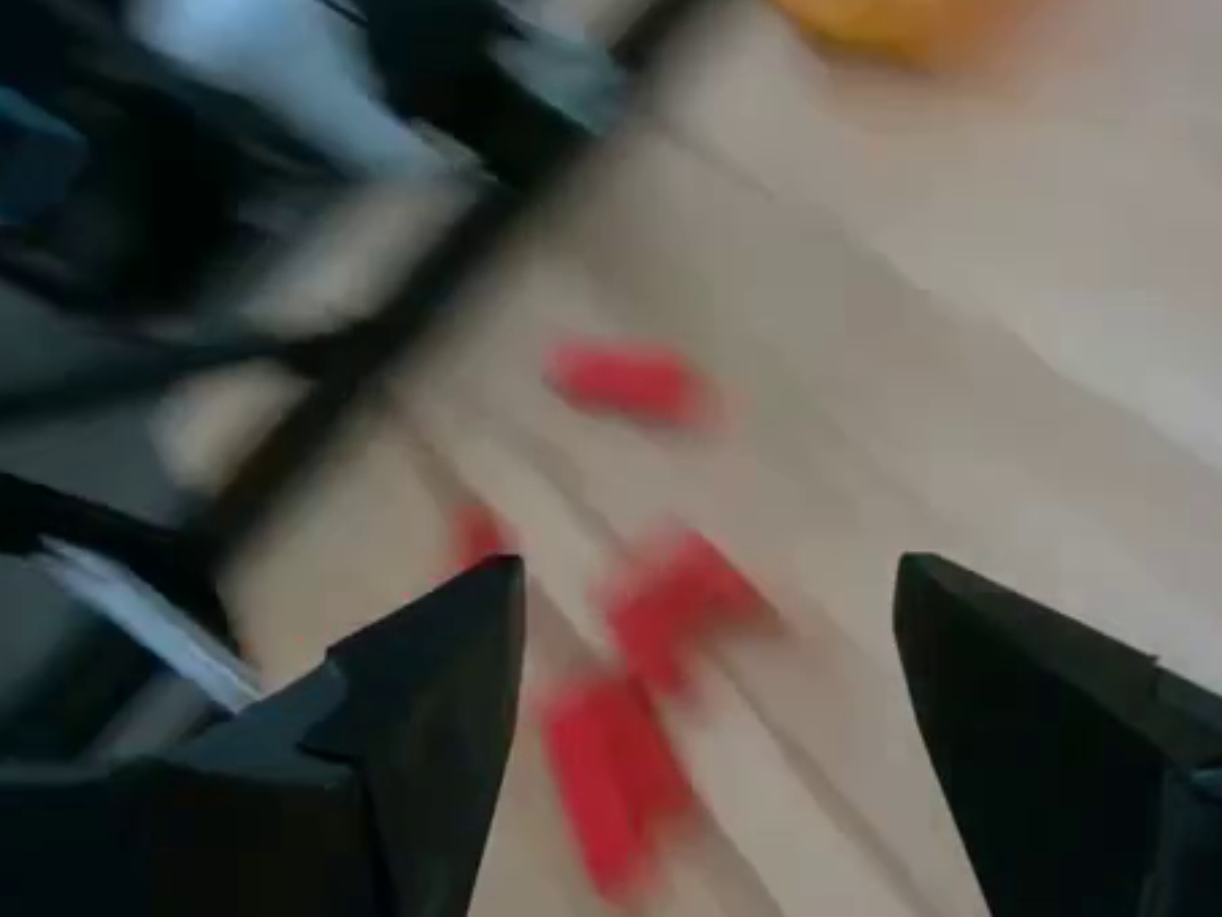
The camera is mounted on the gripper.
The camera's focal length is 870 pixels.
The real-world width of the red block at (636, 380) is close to four centimetres.
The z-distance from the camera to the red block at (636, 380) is forty-five centimetres.
